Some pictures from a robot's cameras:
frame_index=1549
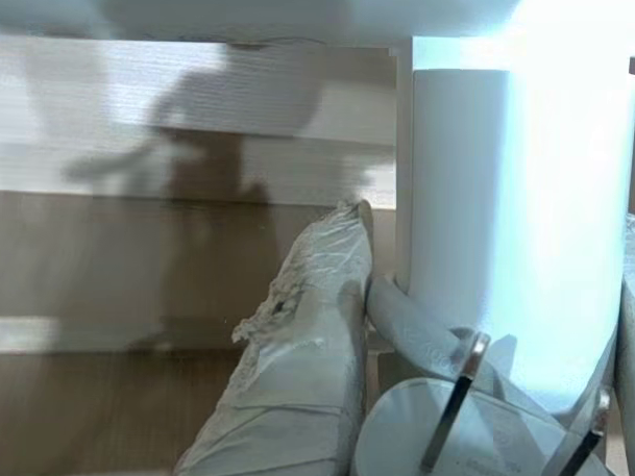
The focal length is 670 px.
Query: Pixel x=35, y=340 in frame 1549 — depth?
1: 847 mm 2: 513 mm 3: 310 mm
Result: 3
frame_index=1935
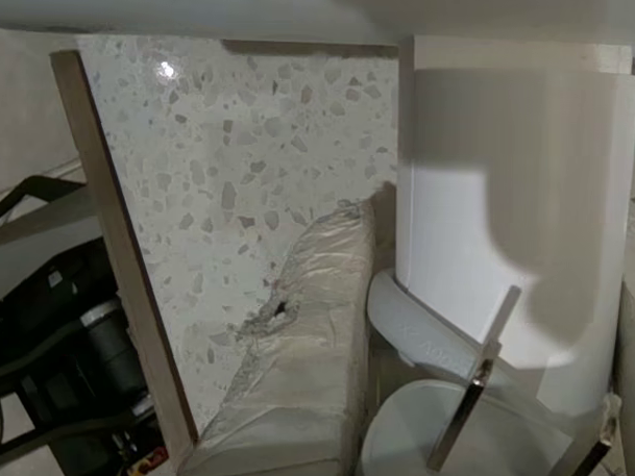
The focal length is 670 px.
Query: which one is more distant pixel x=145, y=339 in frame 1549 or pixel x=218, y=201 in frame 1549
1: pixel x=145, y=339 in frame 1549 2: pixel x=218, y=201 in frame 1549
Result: 2
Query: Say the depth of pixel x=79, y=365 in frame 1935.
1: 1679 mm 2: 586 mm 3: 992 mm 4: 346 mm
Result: 3
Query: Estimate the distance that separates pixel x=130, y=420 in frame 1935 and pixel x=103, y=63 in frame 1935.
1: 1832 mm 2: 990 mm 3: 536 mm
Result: 3
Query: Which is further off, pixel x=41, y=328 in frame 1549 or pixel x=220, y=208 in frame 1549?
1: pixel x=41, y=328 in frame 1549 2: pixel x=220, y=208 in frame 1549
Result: 2
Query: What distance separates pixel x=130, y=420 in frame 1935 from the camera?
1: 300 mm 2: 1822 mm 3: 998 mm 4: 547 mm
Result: 3
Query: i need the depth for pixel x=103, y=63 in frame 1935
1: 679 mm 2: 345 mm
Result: 1
